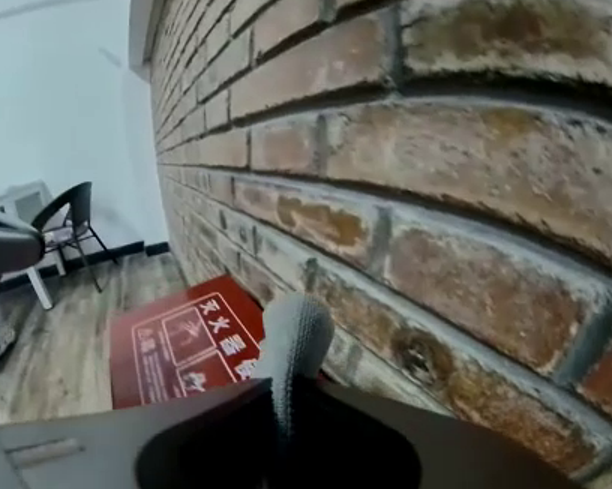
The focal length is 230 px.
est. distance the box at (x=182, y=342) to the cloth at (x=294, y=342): 18.8 cm
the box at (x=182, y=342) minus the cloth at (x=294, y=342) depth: 11.7 cm
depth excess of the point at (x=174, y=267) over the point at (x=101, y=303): 45.8 cm
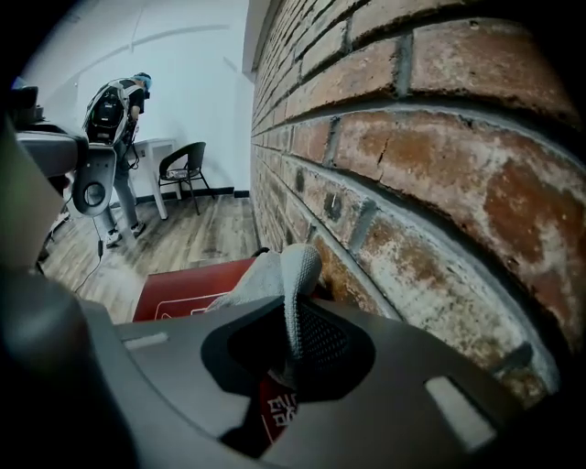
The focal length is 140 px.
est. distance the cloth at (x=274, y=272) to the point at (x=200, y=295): 7.8 cm
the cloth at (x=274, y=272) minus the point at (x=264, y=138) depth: -35.5 cm
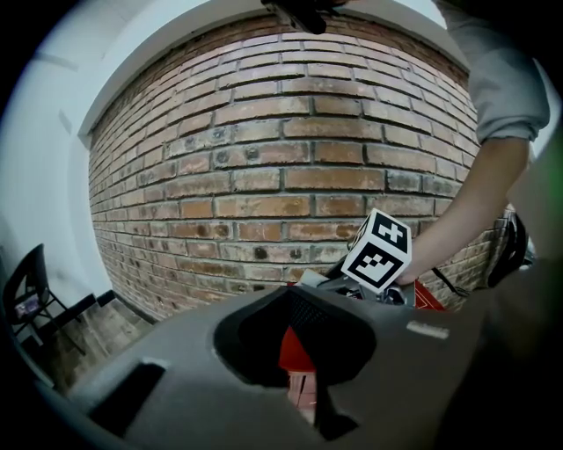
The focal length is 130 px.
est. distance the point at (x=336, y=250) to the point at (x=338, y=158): 21.5 cm
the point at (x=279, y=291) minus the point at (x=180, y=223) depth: -24.3 cm
